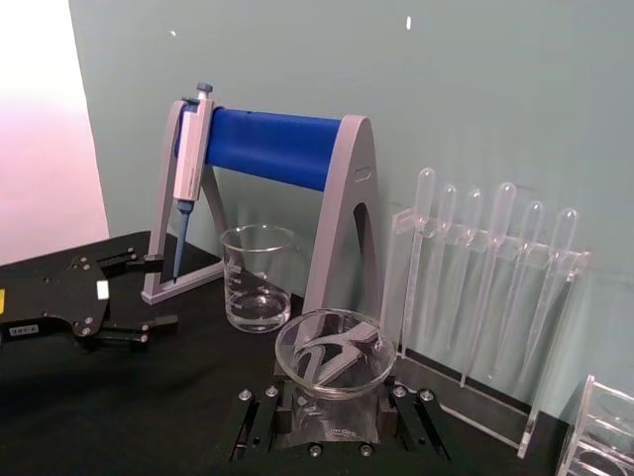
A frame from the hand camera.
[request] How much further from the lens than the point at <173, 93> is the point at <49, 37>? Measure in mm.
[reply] 140
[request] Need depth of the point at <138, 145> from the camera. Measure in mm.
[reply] 792
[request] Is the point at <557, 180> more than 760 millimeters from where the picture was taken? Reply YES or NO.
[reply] NO
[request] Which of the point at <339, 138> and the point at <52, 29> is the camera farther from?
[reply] point at <52, 29>
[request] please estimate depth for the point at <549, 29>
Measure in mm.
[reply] 303
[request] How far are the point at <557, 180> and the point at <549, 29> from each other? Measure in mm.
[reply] 120
